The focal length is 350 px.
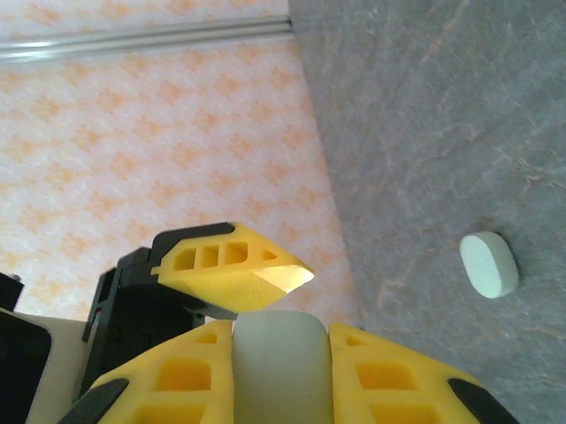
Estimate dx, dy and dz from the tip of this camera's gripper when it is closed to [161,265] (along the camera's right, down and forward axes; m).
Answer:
(-0.054, -0.011, 0.054)

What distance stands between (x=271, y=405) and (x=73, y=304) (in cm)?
75.1

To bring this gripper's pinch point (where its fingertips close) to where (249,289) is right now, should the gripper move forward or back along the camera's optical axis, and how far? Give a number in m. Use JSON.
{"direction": "forward", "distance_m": 0.050}

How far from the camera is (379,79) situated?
0.453m

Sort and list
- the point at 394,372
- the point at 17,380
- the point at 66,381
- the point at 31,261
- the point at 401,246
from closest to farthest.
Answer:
the point at 394,372 < the point at 17,380 < the point at 66,381 < the point at 401,246 < the point at 31,261

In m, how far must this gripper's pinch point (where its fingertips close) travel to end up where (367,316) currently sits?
0.624

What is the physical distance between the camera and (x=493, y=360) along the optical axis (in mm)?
359

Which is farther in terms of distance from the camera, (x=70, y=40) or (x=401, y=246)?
(x=70, y=40)

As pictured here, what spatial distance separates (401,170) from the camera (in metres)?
0.450

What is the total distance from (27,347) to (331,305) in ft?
2.339

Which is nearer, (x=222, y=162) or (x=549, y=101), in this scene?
(x=549, y=101)

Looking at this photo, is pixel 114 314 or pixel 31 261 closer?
pixel 114 314

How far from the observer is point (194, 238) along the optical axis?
0.153 metres

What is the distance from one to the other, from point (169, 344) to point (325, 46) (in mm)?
611

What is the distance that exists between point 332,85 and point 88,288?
609 mm

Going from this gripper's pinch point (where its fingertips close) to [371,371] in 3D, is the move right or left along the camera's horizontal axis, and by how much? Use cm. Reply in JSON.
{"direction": "right", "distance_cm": 1.7}

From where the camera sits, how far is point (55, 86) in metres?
0.703

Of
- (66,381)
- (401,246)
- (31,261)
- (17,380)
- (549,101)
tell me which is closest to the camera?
(17,380)

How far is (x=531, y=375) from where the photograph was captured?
31.6cm

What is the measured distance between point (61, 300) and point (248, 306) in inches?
26.89

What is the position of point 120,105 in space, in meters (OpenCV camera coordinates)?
(-0.351, -0.220, 0.727)

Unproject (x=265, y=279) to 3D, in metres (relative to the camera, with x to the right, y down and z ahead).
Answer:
(-0.008, 0.028, 0.138)

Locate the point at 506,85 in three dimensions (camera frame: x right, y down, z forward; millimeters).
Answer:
(178, -100, 277)

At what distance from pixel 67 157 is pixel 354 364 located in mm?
790

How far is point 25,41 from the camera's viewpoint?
0.673 meters

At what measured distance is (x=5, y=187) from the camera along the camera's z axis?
2.198 ft

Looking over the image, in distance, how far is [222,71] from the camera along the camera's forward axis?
778 millimetres
